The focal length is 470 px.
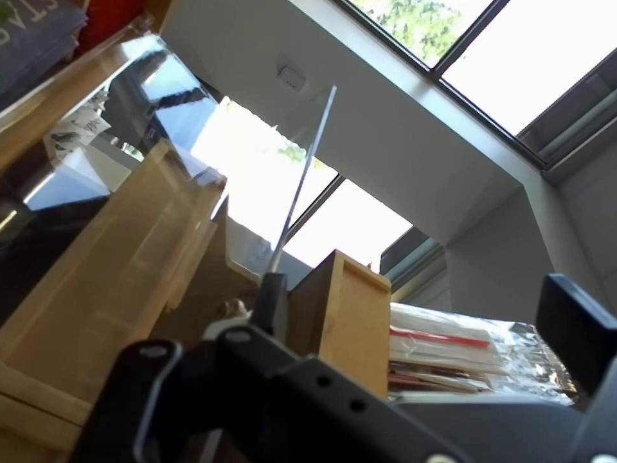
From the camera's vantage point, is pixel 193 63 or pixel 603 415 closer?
pixel 603 415

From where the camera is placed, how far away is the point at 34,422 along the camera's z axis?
0.526 feet

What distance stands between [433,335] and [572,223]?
225.1 centimetres

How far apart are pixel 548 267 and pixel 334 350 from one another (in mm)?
1825

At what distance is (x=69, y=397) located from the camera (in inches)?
6.65

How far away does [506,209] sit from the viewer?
2.253 metres

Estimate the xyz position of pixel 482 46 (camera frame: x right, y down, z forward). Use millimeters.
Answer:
(854, -905, 2292)

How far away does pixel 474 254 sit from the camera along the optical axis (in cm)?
230.7

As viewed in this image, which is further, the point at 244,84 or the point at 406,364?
the point at 244,84

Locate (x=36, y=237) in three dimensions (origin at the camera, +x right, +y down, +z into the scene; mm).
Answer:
(-171, 4, 301)

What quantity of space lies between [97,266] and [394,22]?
2.379 meters

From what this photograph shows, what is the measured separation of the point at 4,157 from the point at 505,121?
2676mm

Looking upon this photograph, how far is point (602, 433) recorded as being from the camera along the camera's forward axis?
7.4 cm

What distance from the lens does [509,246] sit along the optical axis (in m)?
2.101

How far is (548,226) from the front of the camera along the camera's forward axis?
2.054 meters

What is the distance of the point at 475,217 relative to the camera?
2425 mm

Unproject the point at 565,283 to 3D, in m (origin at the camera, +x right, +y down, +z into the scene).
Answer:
(0.078, 0.016, 0.141)

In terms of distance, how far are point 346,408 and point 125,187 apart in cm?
19.4

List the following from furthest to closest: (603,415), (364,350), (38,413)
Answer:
(364,350) > (38,413) > (603,415)

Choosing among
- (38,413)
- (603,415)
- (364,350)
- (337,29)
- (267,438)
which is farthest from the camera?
(337,29)

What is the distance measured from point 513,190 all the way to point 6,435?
2.400 m

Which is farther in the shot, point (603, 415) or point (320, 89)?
point (320, 89)

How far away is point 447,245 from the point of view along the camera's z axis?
2.576 metres
